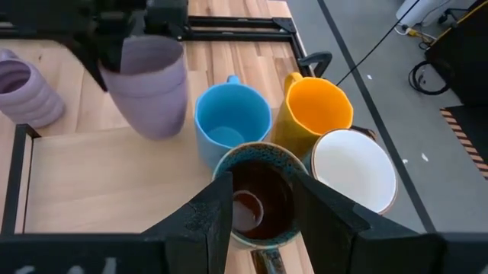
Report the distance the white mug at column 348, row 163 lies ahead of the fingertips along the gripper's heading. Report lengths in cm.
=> Still 13.3 cm.
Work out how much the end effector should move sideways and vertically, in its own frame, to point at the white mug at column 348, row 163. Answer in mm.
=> The gripper should go 98 mm right and 58 mm down.
